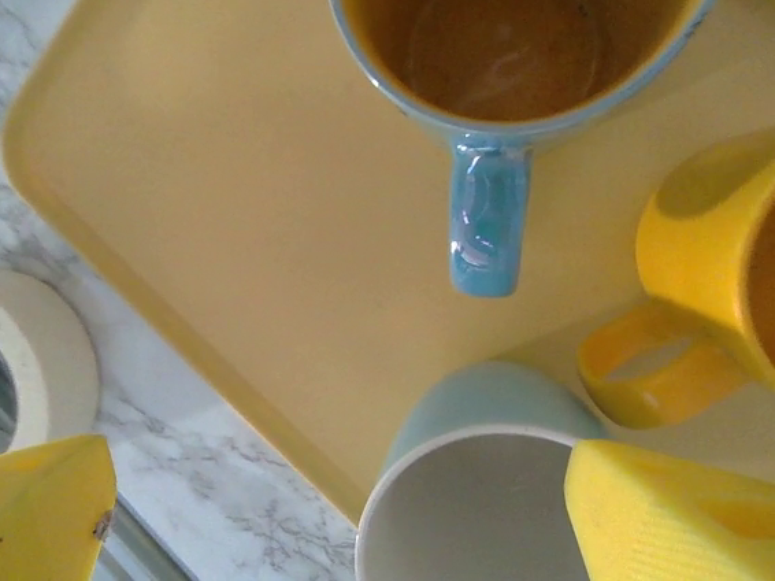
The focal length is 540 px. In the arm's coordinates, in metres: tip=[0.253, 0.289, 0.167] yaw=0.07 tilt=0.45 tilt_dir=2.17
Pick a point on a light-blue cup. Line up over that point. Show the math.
Light-blue cup: pixel (474, 485)
Going straight down, the gripper lands at: (420, 322)
Error right in the image ≈ 0.024 m
Error up in the image ≈ -0.068 m
Image right, in the arm's axes = (cos(yaw), sin(yaw)) = (cos(0.07), sin(0.07)) = (0.998, 0.070)
Image up, in the arm's axes = (-sin(yaw), cos(yaw)) = (-0.070, 0.998)
Move = error right × image right + error up × image up = 0.024 × (0.998, 0.070) + (-0.068) × (-0.070, 0.998) = (0.029, -0.066) m
Target = tip + move = (0.253, 0.289) + (0.029, -0.066) = (0.282, 0.223) m
Distance to move = √(0.029² + (-0.066)²) = 0.072 m
Already lined up (within 0.02 m)? 0.072 ≥ 0.02, so no
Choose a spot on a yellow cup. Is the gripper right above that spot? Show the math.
Yellow cup: pixel (707, 239)
Going straight down, the gripper lands at: (420, 322)
Error right in the image ≈ 0.082 m
Error up in the image ≈ 0.038 m
Image right, in the arm's axes = (cos(yaw), sin(yaw)) = (cos(0.07), sin(0.07)) = (0.998, 0.070)
Image up, in the arm's axes = (-sin(yaw), cos(yaw)) = (-0.070, 0.998)
Move = error right × image right + error up × image up = 0.082 × (0.998, 0.070) + 0.038 × (-0.070, 0.998) = (0.079, 0.044) m
Target = tip + move = (0.253, 0.289) + (0.079, 0.044) = (0.332, 0.333) m
Distance to move = √(0.079² + 0.044²) = 0.090 m
Lined up (within 0.02 m)? 0.090 ≥ 0.02, so no
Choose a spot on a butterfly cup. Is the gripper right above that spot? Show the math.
Butterfly cup: pixel (501, 40)
Going straight down, the gripper lands at: (420, 322)
Error right in the image ≈ 0.032 m
Error up in the image ≈ 0.116 m
Image right, in the arm's axes = (cos(yaw), sin(yaw)) = (cos(0.07), sin(0.07)) = (0.998, 0.070)
Image up, in the arm's axes = (-sin(yaw), cos(yaw)) = (-0.070, 0.998)
Move = error right × image right + error up × image up = 0.032 × (0.998, 0.070) + 0.116 × (-0.070, 0.998) = (0.024, 0.118) m
Target = tip + move = (0.253, 0.289) + (0.024, 0.118) = (0.277, 0.407) m
Distance to move = √(0.024² + 0.118²) = 0.120 m
Lined up (within 0.02 m)? 0.120 ≥ 0.02, so no
